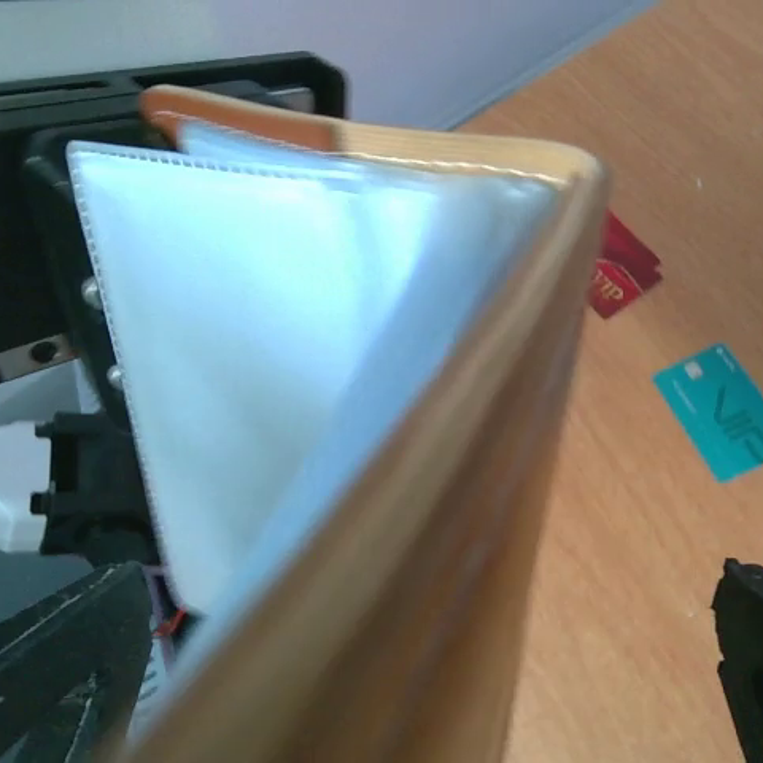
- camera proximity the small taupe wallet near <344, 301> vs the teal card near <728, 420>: small taupe wallet
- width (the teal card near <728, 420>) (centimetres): 5.2
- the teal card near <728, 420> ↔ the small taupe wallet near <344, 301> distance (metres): 0.371
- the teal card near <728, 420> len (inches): 3.2
